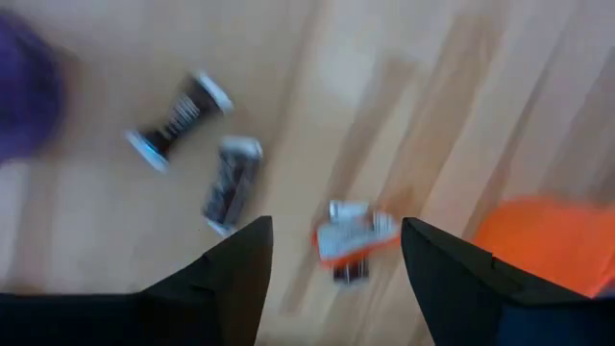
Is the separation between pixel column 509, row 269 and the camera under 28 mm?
no

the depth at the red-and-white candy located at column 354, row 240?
About 245 mm from the camera.

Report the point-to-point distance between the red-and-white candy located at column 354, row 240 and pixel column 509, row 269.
approx 178 mm

